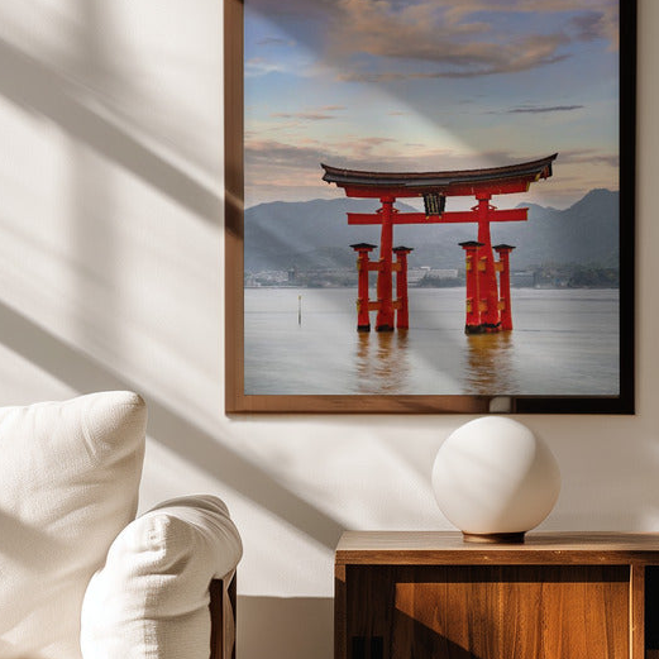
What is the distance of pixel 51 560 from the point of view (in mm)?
2132

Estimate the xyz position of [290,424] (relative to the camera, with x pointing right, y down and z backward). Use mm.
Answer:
(-79, 191, -2529)

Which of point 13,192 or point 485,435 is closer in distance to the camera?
point 485,435

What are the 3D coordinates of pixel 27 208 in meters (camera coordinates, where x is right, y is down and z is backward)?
(-0.61, -0.24, -2.56)

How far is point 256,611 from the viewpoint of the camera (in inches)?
98.2

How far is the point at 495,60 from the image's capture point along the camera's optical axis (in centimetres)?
255

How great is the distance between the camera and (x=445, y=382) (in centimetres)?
253

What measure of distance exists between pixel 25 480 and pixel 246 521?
511mm

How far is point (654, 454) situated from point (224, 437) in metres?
0.86

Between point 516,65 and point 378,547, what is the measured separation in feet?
3.42

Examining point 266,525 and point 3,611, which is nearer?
point 3,611

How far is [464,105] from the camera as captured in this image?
2.55 meters

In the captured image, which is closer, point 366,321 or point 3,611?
point 3,611

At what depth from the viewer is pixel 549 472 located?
2.15 metres

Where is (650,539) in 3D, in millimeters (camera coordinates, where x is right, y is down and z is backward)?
(566, 370, -2202)

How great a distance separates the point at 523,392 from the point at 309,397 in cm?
43

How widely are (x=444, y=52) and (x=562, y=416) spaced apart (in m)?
0.76

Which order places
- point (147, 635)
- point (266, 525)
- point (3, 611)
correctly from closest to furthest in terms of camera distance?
point (147, 635), point (3, 611), point (266, 525)

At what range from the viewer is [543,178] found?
2.54 meters

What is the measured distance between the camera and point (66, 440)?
7.17 feet

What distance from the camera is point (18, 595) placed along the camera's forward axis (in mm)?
2114

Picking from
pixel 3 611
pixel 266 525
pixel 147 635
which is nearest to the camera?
pixel 147 635

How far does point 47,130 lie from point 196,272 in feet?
1.36
